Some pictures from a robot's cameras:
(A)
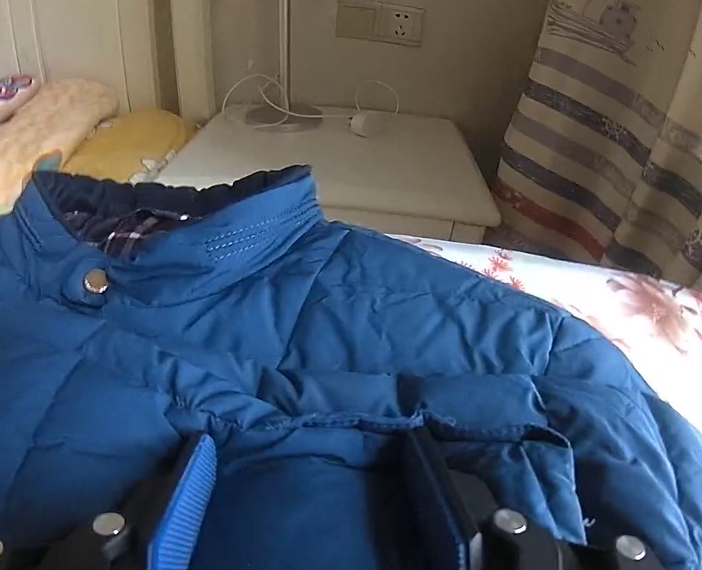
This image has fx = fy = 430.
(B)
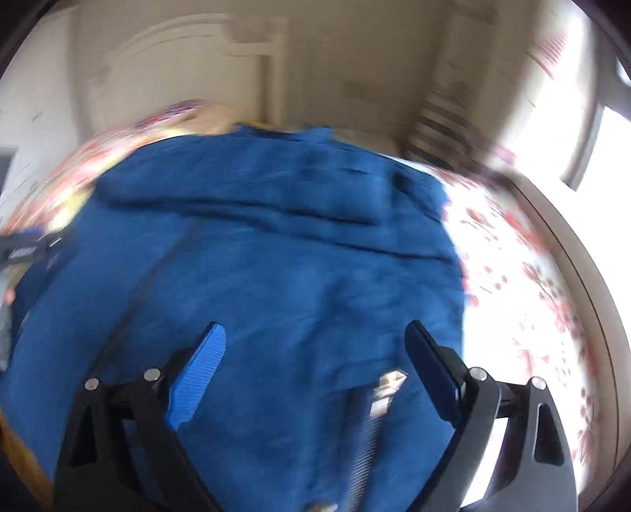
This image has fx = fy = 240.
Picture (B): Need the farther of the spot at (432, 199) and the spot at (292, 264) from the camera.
The spot at (432, 199) is the farther one.
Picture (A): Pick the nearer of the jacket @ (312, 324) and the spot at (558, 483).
The spot at (558, 483), I think.
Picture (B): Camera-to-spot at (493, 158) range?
Around 38.1 cm.
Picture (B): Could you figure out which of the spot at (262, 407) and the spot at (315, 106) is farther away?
My answer is the spot at (315, 106).
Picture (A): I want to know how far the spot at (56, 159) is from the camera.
About 63.9 cm from the camera.
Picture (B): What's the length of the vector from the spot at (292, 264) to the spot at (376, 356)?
About 9.4 cm.
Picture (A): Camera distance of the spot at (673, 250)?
I'd say 41.9 cm.
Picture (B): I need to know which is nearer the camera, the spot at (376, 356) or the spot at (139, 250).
Should be the spot at (376, 356).
